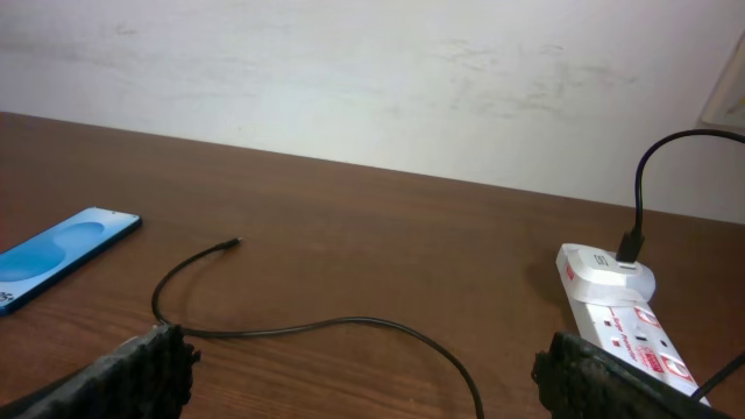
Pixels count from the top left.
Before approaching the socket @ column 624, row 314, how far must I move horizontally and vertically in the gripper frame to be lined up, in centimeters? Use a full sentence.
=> The gripper should go 22.0 cm to the right and 14.7 cm down.
